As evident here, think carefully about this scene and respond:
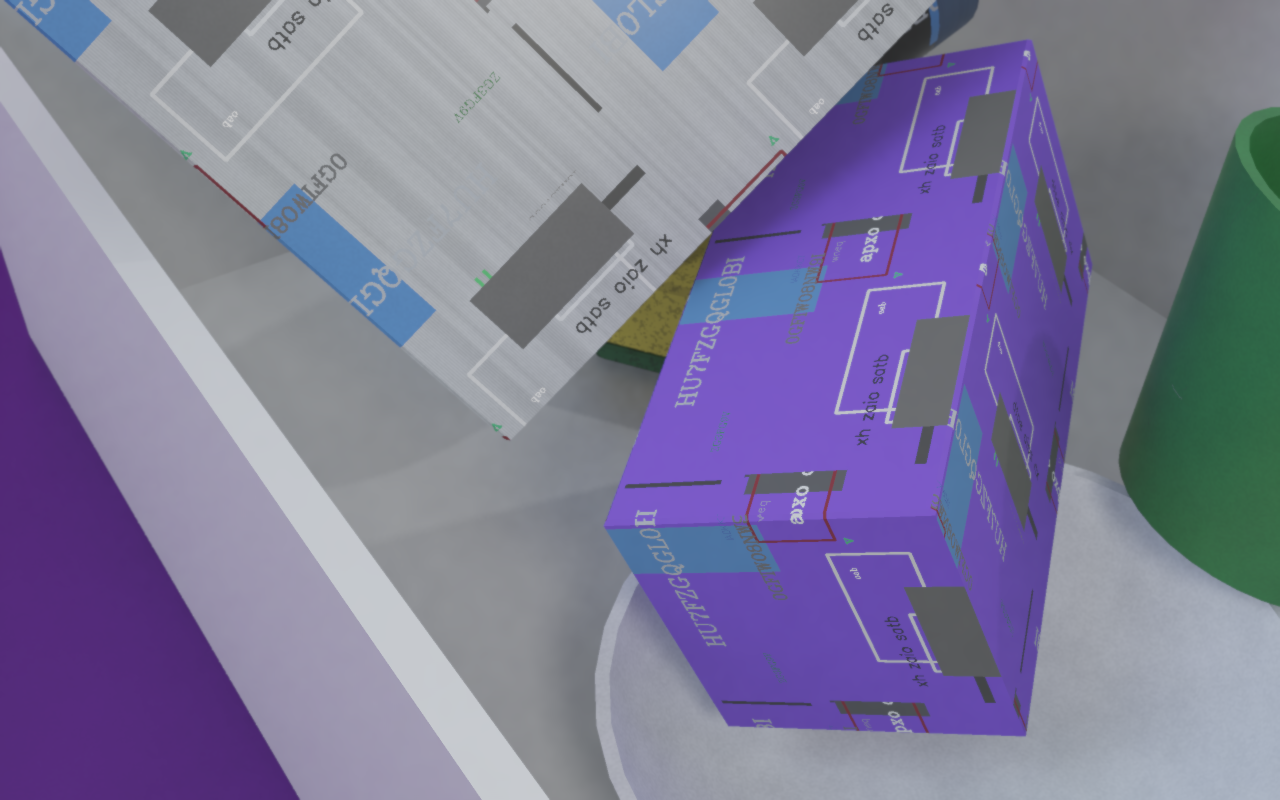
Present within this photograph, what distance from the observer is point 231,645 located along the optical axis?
359 millimetres

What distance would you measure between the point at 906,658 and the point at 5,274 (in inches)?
13.68

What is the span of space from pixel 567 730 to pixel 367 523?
0.088m

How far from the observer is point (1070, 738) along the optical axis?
356 millimetres

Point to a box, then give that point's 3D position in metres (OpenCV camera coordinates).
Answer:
(873, 413), at (0.042, 0.002, 0.283)

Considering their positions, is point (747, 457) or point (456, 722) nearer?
point (456, 722)

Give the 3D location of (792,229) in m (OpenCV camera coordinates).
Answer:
(0.032, -0.036, 0.331)

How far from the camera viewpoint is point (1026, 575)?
31.3 centimetres

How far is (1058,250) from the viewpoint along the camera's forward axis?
357 mm

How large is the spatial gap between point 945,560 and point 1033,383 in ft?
0.235

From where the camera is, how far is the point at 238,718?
372mm

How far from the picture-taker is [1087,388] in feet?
1.499

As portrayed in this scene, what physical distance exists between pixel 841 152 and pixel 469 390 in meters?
0.097

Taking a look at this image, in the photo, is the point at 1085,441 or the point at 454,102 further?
the point at 1085,441

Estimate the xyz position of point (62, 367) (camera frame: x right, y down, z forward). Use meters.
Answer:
(-0.163, -0.009, 0.444)

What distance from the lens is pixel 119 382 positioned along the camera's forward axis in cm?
35.8

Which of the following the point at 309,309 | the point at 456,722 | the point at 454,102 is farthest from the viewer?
the point at 309,309

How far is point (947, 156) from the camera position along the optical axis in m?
0.328
